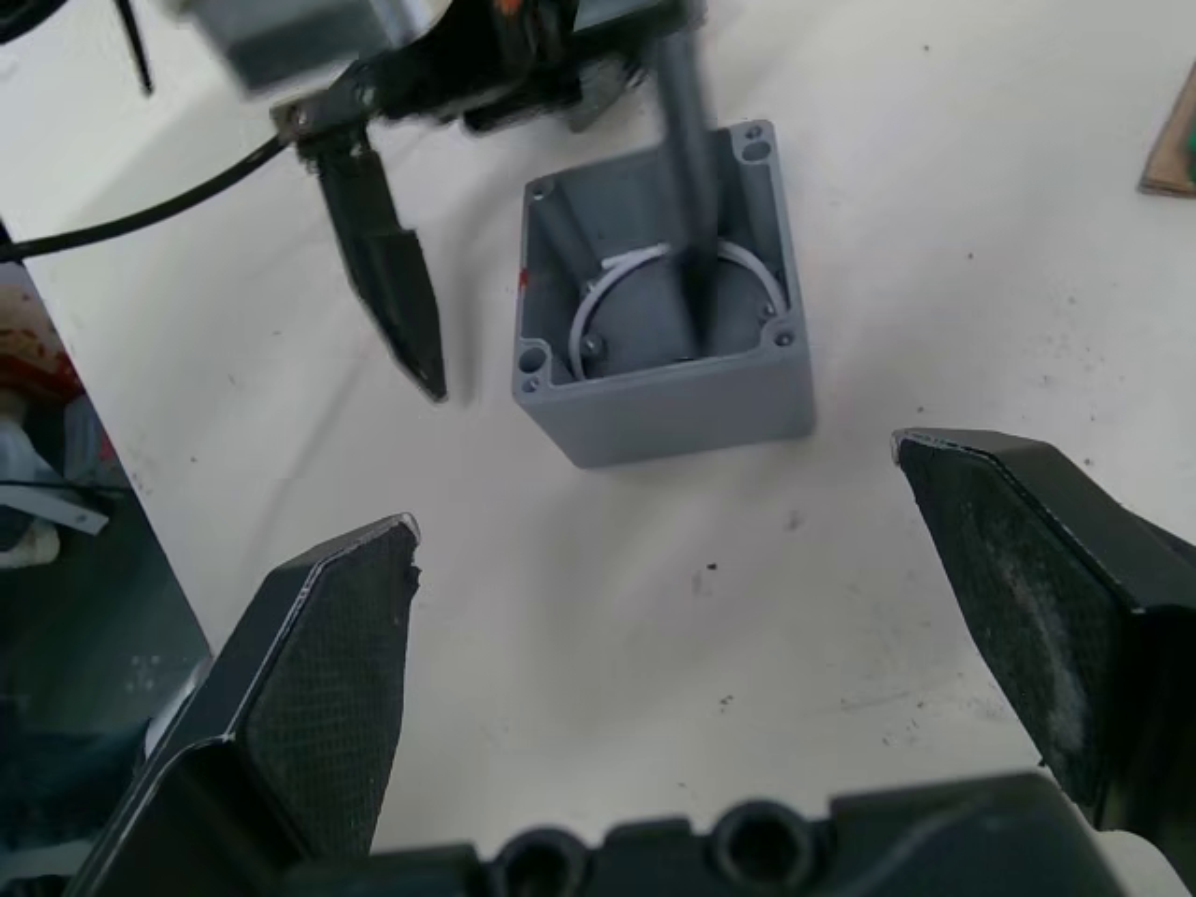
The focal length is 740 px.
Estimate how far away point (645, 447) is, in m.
0.196
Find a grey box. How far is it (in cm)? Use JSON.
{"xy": [649, 402], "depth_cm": 17.5}
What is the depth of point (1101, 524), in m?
0.069
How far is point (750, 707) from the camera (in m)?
0.170
